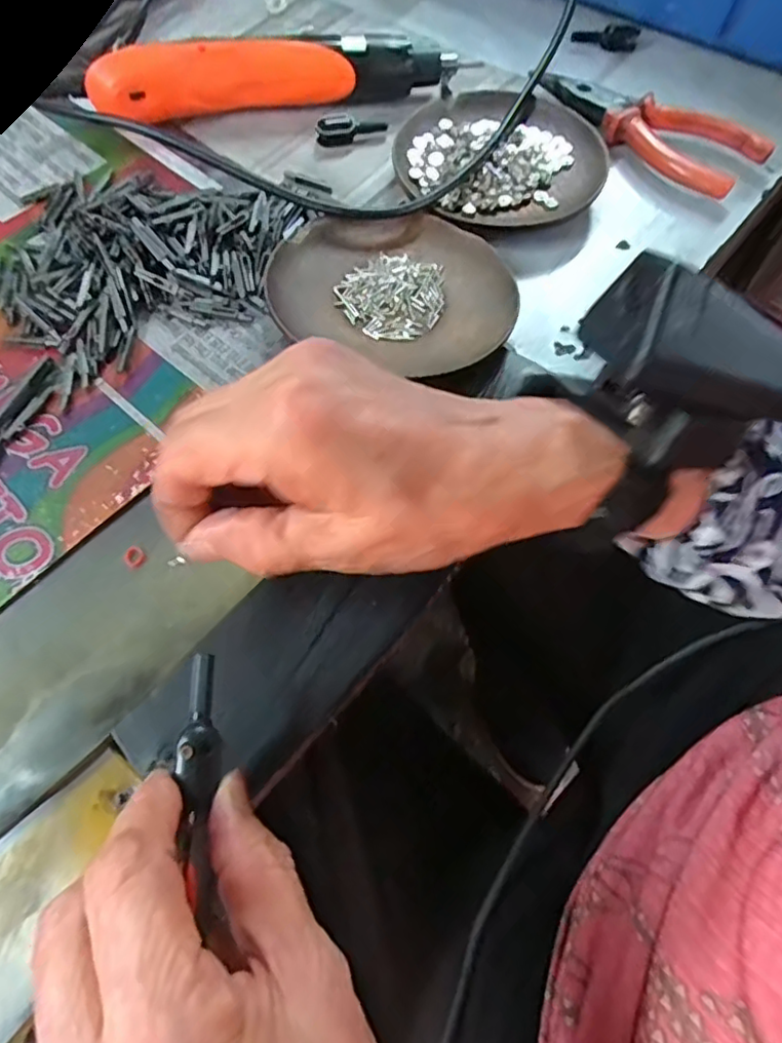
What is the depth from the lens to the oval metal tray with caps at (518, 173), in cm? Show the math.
Opposite edges: (391, 160), (610, 160)
True size across the line of sight ≈ 12.3 cm
Size in the image = 610 − 391 = 219 px
Focal length ≈ 620 px
Distance from the camera = focal length × true size / size in the image = 620 × 12.3 / 219 = 34.8 cm
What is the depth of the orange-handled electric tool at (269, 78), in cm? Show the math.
Opposite edges: (83, 87), (455, 59)
True size across the line of sight ≈ 22.2 cm
Size in the image = √((455 − 83)² + (87 − 59)²) = 373 px
Distance from the camera = focal length × true size / size in the image = 620 × 22.2 / 373 = 36.9 cm
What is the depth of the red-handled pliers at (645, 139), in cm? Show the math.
Opposite edges: (541, 80), (765, 163)
True size across the line of sight ≈ 13.8 cm
Size in the image = √((765 − 541)² + (163 − 80)²) = 239 px
Distance from the camera = focal length × true size / size in the image = 620 × 13.8 / 239 = 35.8 cm
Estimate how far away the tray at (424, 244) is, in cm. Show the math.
Opposite edges: (274, 250), (514, 326)
True size across the line of sight ≈ 12.0 cm
Size in the image = √((514 − 274)² + (326 − 250)²) = 252 px
Distance from the camera = focal length × true size / size in the image = 620 × 12.0 / 252 = 29.5 cm
